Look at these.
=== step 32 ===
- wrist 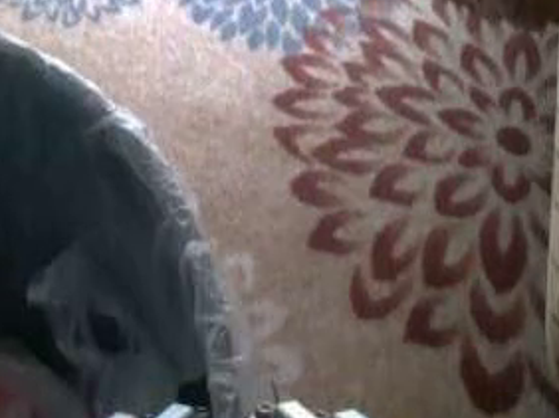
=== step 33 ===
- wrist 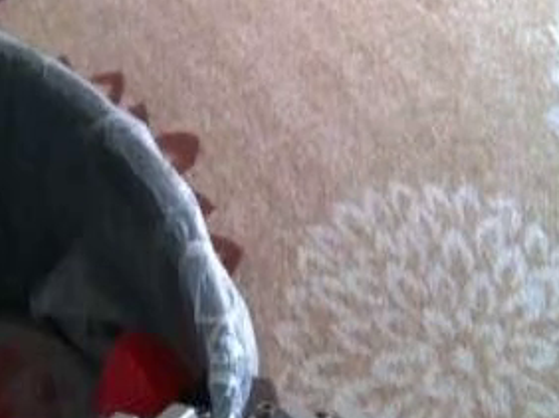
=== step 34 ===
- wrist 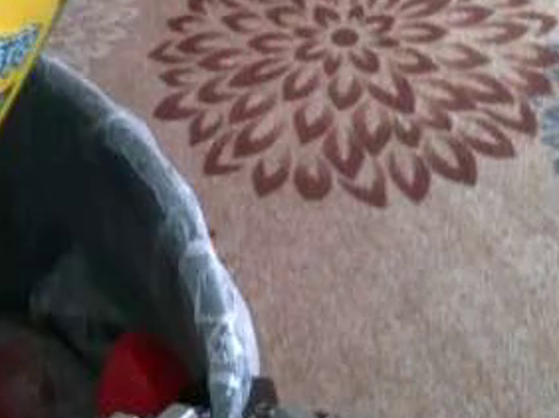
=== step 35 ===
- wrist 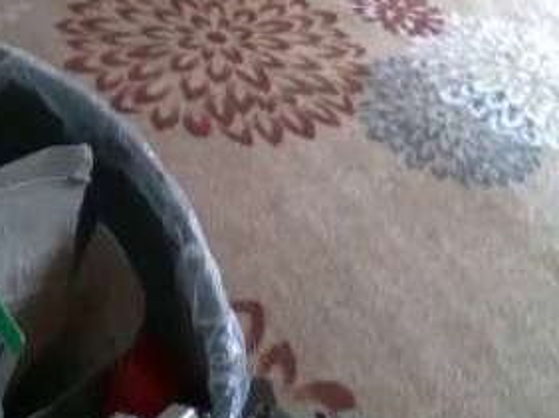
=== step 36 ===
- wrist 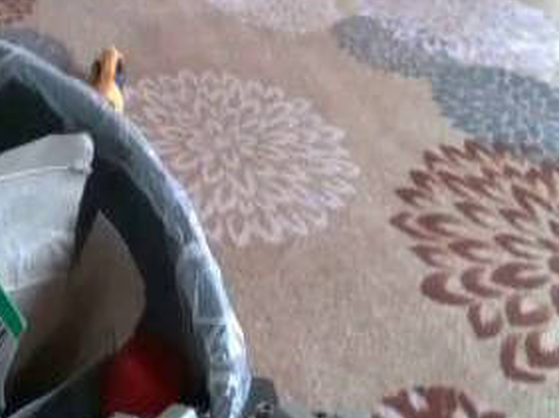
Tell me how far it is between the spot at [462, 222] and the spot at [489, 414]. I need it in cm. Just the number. 31.4
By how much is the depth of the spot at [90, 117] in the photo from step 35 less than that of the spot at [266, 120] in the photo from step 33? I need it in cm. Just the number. 54.5
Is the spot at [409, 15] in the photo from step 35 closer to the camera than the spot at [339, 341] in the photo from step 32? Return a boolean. False
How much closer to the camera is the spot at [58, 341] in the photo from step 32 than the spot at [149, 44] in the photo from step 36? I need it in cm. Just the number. 105.1
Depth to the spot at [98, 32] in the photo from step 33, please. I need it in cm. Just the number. 80.1
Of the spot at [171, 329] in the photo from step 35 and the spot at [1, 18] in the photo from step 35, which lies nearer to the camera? spot at [171, 329] in the photo from step 35
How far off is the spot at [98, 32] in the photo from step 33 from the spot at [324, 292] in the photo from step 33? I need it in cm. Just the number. 39.9
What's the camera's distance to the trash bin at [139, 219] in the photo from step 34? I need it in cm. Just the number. 19.4
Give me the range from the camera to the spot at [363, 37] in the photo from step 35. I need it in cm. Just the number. 131.1
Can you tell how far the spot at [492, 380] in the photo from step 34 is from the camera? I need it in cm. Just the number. 61.2
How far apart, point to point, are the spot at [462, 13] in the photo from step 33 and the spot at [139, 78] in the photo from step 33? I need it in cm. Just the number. 42.5
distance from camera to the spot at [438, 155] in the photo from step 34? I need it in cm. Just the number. 80.0
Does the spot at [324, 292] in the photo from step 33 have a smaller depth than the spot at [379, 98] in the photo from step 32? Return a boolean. True
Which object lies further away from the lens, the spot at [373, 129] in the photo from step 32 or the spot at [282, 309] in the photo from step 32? spot at [373, 129] in the photo from step 32
